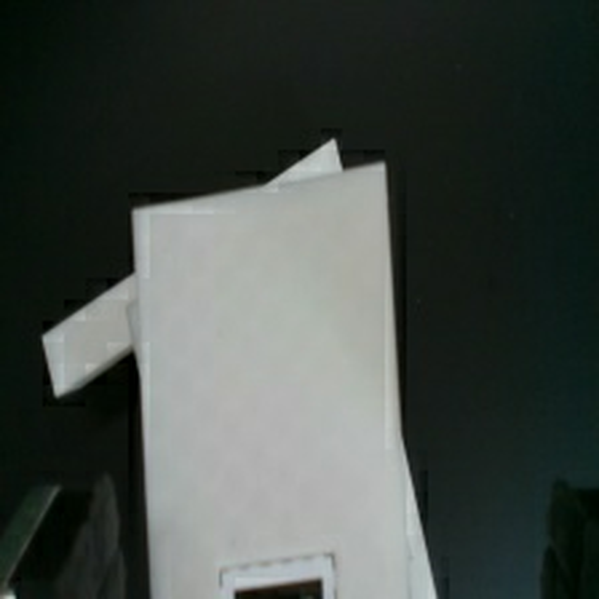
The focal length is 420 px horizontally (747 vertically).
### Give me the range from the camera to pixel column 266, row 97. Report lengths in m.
Approx. 0.264 meters

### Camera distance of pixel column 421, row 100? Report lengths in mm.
Approx. 270 millimeters

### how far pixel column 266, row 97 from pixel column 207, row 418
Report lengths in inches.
Approx. 7.4 inches

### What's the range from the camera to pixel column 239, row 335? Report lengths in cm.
Approx. 9.5 centimeters

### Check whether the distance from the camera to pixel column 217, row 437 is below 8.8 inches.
Yes

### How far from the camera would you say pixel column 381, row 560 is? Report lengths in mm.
Approx. 93 millimeters

